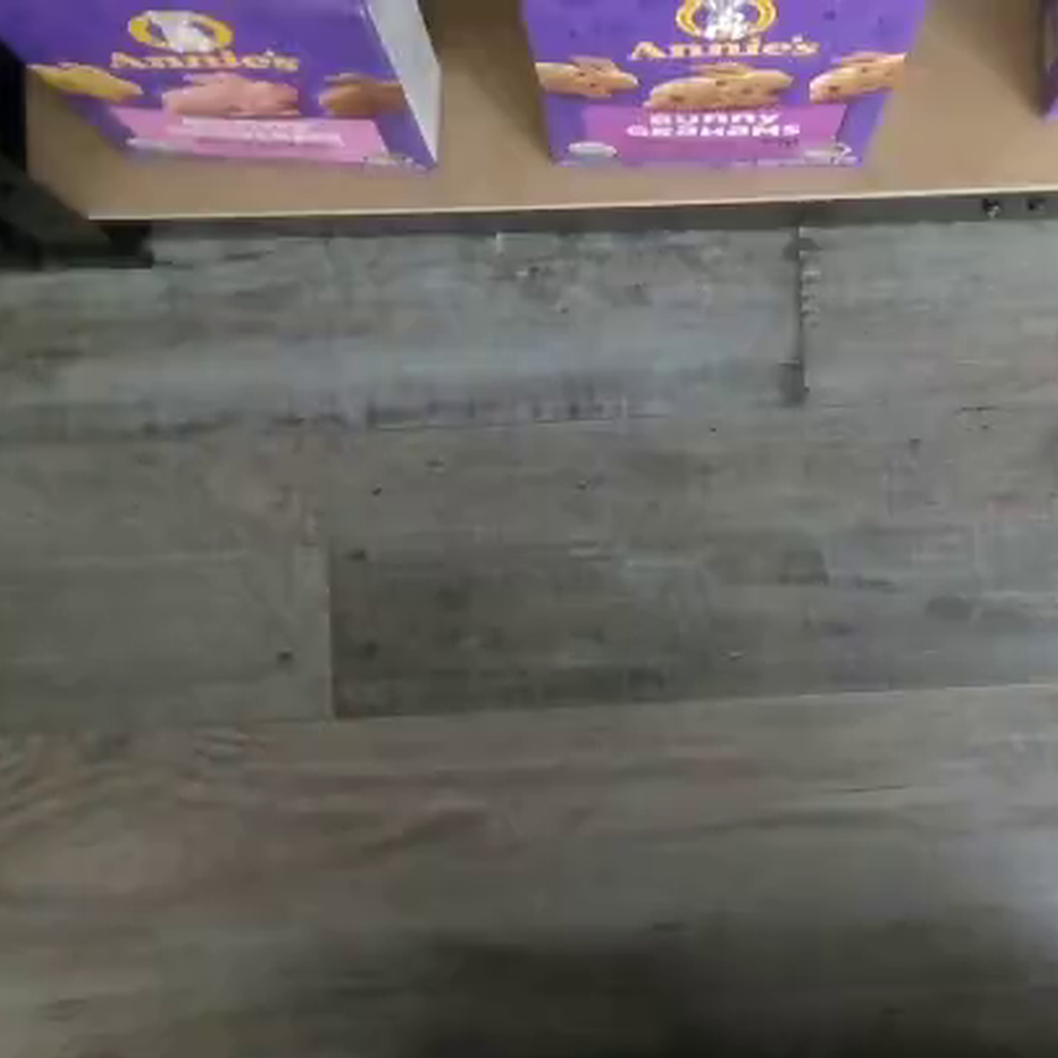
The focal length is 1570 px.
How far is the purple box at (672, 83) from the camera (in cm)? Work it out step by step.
Real span ≈ 13.5 cm
Edge pixels: (542, 83), (897, 83)
Apparent span = 897 - 542 = 355 px
Distance = focal length · real span / apparent span = 1570 · 13.5 / 355 = 59.7 cm
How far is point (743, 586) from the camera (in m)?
0.778
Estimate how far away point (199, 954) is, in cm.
78.2
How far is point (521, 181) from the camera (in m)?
0.713
